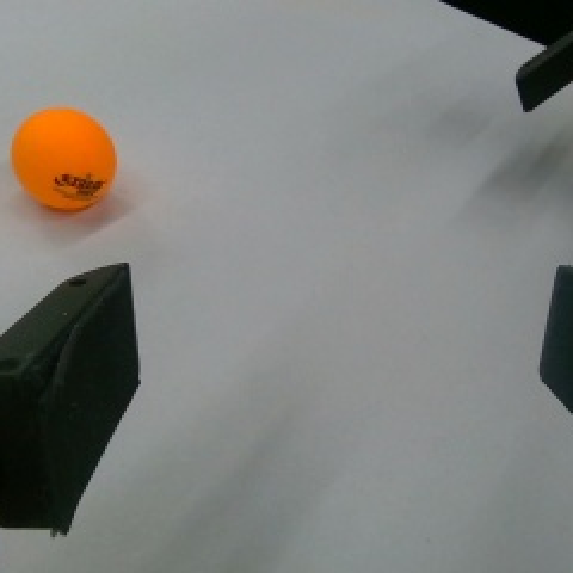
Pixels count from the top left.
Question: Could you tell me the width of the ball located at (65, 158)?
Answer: About 3.9 cm

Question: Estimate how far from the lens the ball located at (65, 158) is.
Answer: About 19.7 cm

